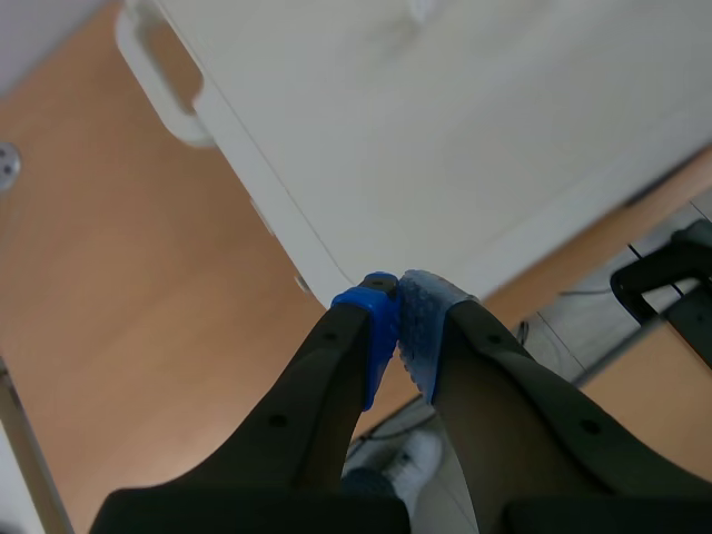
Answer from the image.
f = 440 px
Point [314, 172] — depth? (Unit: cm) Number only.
26.2
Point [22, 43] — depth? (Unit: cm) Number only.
62.6
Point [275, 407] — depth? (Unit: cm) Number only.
7.1
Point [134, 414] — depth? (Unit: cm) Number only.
52.8
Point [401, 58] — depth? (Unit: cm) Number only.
26.2
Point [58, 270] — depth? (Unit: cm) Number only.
59.1
